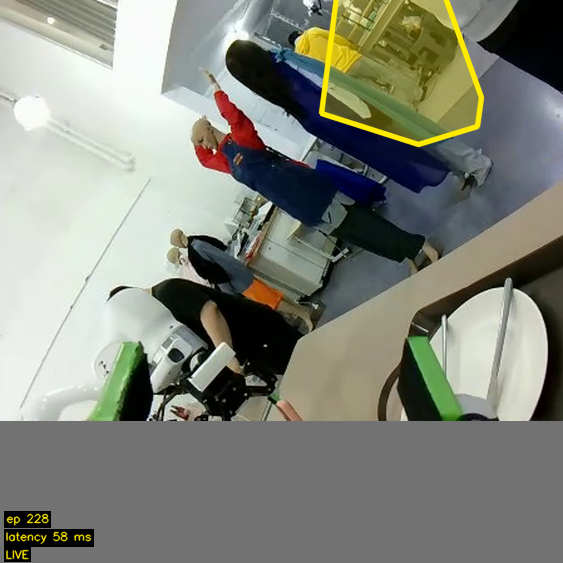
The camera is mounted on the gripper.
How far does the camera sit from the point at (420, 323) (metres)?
Roughly 0.67 m.
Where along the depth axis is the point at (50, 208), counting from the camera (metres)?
It's about 4.72 m away.
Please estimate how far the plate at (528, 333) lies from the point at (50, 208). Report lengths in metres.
~5.17 m
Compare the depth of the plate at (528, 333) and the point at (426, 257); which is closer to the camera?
Should be the plate at (528, 333).
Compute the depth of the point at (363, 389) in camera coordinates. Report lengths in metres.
Roughly 0.78 m.
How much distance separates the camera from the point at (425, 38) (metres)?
Maybe 4.35 m.
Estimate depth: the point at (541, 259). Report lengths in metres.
Its depth is about 0.46 m.
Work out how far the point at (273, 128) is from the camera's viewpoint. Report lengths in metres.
Roughly 4.61 m from the viewpoint.
